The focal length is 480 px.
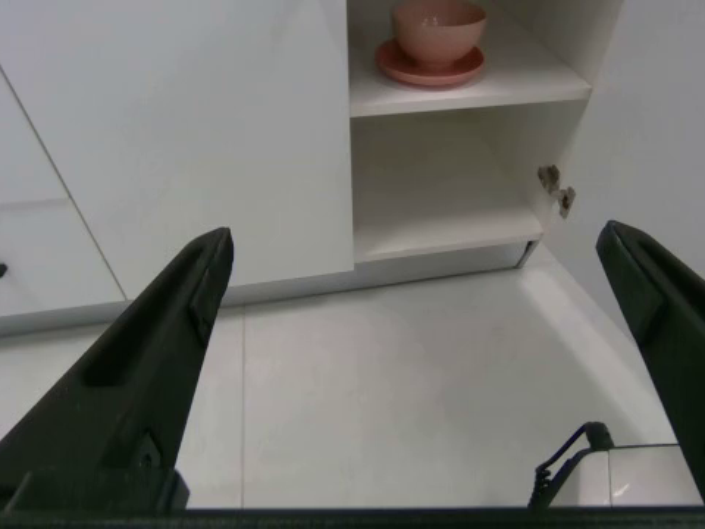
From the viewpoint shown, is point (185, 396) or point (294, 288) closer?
point (185, 396)

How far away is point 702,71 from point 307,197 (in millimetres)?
532

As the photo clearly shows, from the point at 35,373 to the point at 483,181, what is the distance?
901 millimetres

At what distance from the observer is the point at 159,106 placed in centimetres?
60.9

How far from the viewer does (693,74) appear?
541 mm

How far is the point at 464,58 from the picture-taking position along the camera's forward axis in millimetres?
735

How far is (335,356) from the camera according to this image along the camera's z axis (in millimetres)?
855

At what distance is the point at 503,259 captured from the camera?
3.186 ft

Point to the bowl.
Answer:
(439, 27)

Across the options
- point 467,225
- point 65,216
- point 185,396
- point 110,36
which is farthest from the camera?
point 467,225

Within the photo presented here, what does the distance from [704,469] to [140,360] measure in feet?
0.35

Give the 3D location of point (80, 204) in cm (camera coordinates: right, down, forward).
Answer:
(-37.2, -8.1, 68.8)

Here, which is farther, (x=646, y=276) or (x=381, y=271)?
(x=381, y=271)

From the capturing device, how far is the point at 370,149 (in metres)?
1.07

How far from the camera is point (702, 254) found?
57.8 cm

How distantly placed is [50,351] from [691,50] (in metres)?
1.07

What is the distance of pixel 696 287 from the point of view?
0.09 m

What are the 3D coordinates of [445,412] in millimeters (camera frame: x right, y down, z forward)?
(155, 243, 776)
